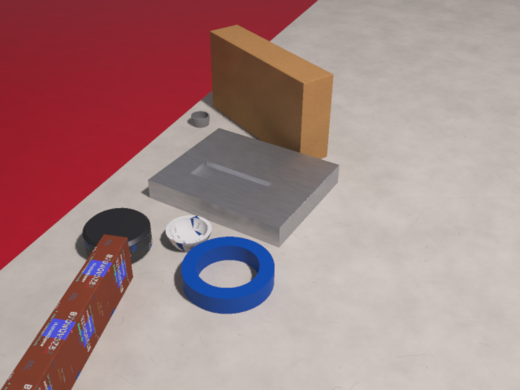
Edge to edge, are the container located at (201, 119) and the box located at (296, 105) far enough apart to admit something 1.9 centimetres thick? yep
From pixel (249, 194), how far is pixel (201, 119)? 26.0 centimetres
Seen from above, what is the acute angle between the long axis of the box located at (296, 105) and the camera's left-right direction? 55 degrees
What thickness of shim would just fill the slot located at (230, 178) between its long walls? 3.9 centimetres
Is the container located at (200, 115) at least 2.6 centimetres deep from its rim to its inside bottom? nope
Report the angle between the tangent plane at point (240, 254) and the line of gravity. 0 degrees
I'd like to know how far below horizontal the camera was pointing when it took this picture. 35 degrees
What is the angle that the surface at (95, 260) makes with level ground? 0 degrees
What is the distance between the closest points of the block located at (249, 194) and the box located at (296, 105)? 0.7 centimetres
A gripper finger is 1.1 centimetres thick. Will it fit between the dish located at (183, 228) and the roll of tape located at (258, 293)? nope
